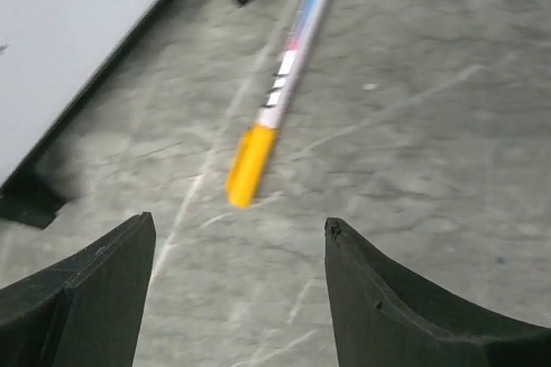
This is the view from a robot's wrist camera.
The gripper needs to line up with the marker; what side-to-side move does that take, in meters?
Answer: right by 0.007 m
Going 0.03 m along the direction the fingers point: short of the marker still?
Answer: yep
